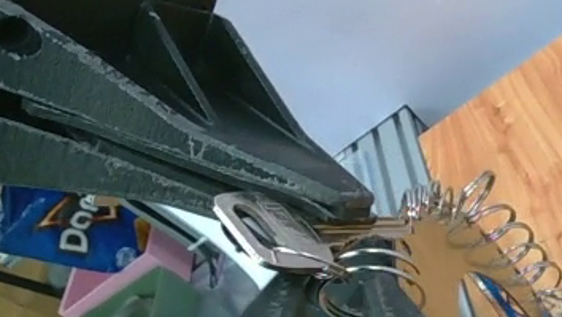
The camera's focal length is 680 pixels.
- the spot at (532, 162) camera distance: 57.5 cm
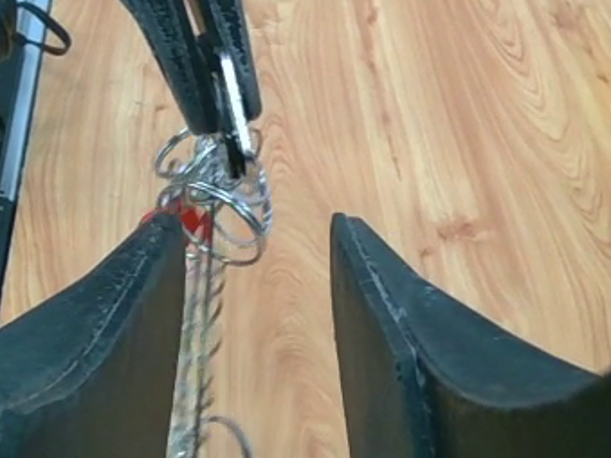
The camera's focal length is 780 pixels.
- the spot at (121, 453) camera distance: 8.5 cm
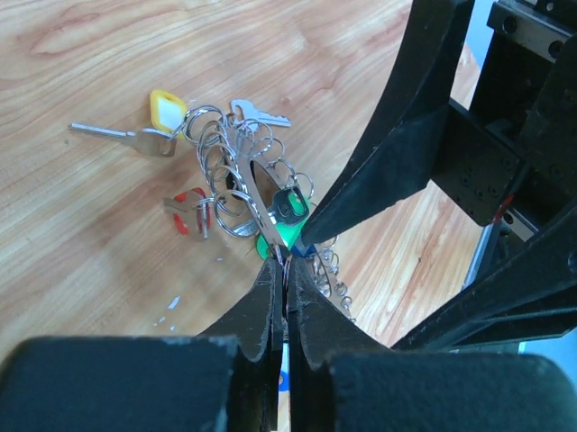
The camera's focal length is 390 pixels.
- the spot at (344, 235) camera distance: 31.4 cm
